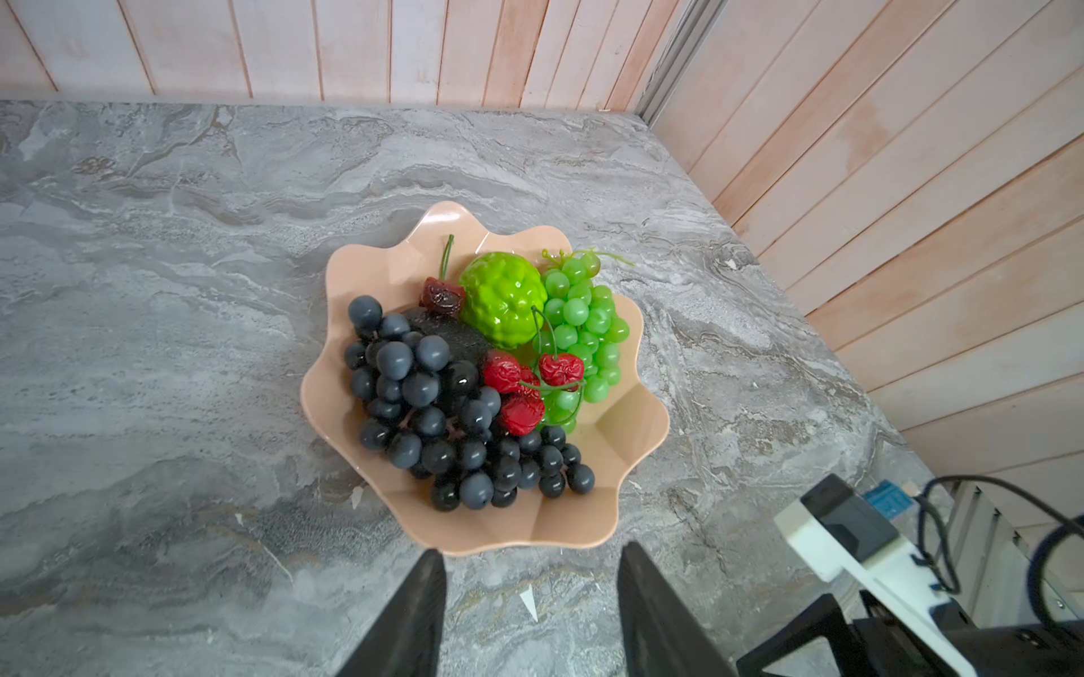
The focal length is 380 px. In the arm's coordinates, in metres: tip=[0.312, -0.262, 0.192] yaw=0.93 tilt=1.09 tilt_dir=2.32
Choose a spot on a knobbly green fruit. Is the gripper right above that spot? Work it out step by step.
Knobbly green fruit: pixel (504, 299)
Where the gripper would land: (431, 601)
Offset right in the image ≈ 0.017 m
Offset up in the image ≈ 0.166 m
Image right, in the arm's axes = (cos(yaw), sin(yaw)) = (cos(0.93), sin(0.93)) = (0.598, 0.802)
Image up, in the arm's axes = (-sin(yaw), cos(yaw)) = (-0.802, 0.598)
Move = offset right · image right + offset up · image up = 0.017 · (0.598, 0.802) + 0.166 · (-0.802, 0.598) = (-0.123, 0.113) m
New position = tip + move = (0.312, -0.262) + (-0.123, 0.113) = (0.189, -0.149) m
Distance to move = √((-0.123)² + 0.113²) = 0.167 m
Lined up (within 0.02 m)? 0.167 ≥ 0.02, so no
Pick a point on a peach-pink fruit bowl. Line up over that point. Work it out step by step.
Peach-pink fruit bowl: pixel (621, 425)
Where the gripper would land: (431, 601)
Offset right in the image ≈ 0.123 m
Offset up in the image ≈ 0.107 m
Image right, in the arm's axes = (cos(yaw), sin(yaw)) = (cos(0.93), sin(0.93)) = (0.598, 0.802)
Image up, in the arm's axes = (-sin(yaw), cos(yaw)) = (-0.802, 0.598)
Move = offset right · image right + offset up · image up = 0.123 · (0.598, 0.802) + 0.107 · (-0.802, 0.598) = (-0.012, 0.163) m
New position = tip + move = (0.312, -0.262) + (-0.012, 0.163) = (0.300, -0.099) m
Distance to move = √((-0.012)² + 0.163²) = 0.163 m
Already lined up (within 0.02 m)? 0.163 ≥ 0.02, so no
